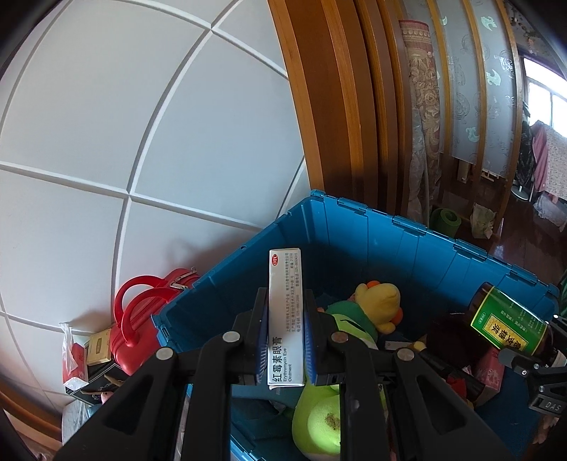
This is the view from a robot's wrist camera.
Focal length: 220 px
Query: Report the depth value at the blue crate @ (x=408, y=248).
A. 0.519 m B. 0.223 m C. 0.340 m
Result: C.
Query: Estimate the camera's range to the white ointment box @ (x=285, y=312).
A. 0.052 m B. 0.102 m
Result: B.
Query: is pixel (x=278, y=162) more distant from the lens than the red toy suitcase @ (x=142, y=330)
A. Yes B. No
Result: A.
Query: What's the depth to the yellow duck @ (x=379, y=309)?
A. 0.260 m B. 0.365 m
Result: B.
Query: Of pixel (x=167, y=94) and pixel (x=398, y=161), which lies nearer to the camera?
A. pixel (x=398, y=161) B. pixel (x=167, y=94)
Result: B.
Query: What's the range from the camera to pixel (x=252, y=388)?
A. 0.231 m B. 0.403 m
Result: A.
